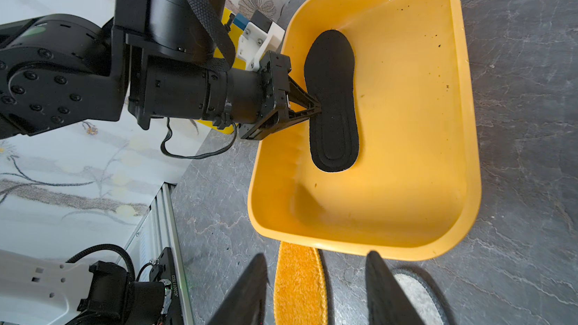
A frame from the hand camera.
Moving straight along its axis, the tool tip reaches the level of the black insole near 333,76 after 11.6 inches.
The storage box near 473,167 is located 5.1 inches from the end effector's fingertips.
Measured sideways from the fingers, the position of the black insole near 333,76 is 1.2 inches to the right.
